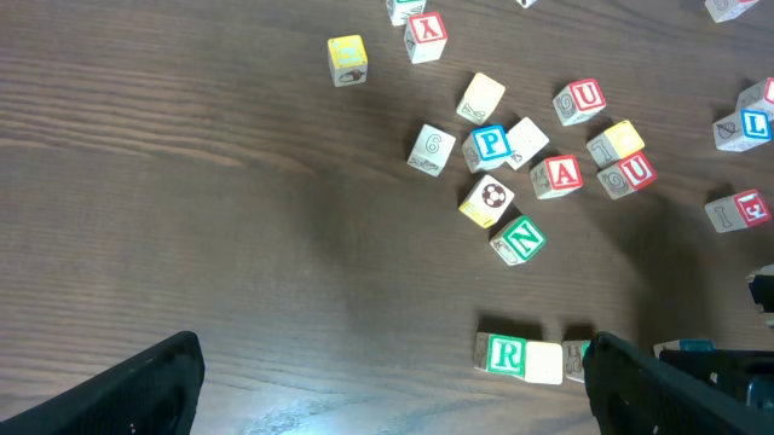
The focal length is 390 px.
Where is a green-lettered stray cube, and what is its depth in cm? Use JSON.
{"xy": [517, 242], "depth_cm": 32.1}
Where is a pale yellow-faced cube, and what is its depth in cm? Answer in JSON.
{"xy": [347, 58], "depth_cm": 34.0}
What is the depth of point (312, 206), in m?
0.34
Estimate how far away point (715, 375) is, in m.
0.26
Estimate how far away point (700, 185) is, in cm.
39.1
